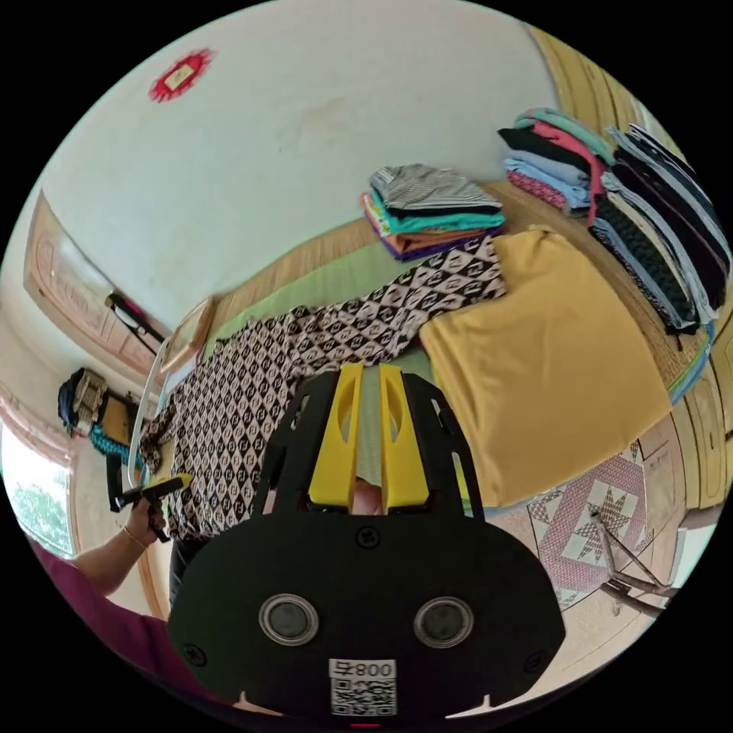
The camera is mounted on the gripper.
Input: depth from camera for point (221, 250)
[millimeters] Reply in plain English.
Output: Point (221, 250) lies at roughly 852 millimeters from the camera.
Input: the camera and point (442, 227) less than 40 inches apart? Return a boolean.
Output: true
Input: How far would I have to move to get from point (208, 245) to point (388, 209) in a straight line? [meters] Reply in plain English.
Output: The 3D distance between point (208, 245) and point (388, 209) comes to 0.95 meters.
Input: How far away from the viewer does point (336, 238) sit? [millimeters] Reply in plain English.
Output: Along the camera's viewing axis, point (336, 238) is 879 millimeters out.
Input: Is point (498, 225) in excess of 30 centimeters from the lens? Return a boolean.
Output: true
